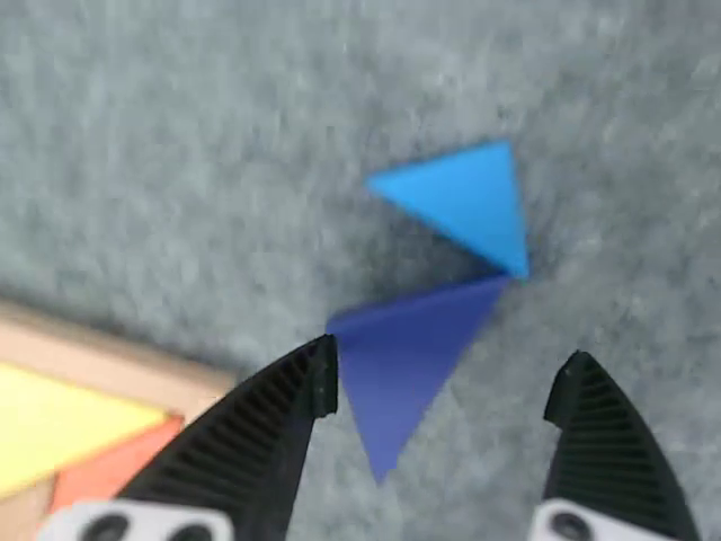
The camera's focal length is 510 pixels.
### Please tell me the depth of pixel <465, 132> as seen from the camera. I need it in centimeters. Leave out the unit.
12.8

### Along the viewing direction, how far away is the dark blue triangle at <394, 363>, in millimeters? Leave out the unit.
133

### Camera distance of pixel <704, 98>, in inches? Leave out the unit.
5.0

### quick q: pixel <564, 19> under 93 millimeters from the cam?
No.

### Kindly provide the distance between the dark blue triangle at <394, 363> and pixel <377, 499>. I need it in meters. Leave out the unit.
0.050

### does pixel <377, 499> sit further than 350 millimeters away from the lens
No.

